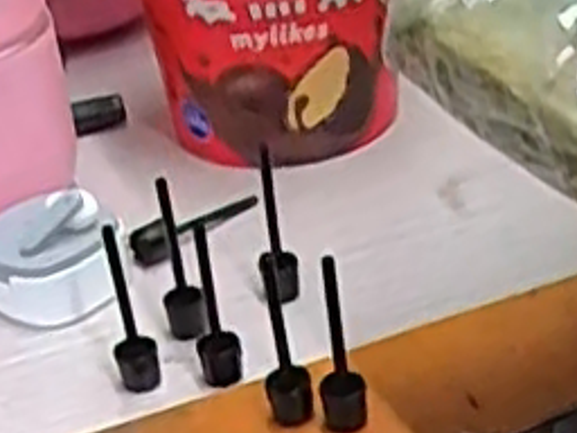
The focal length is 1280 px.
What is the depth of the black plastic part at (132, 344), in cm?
44.7
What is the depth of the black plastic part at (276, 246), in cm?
48.1
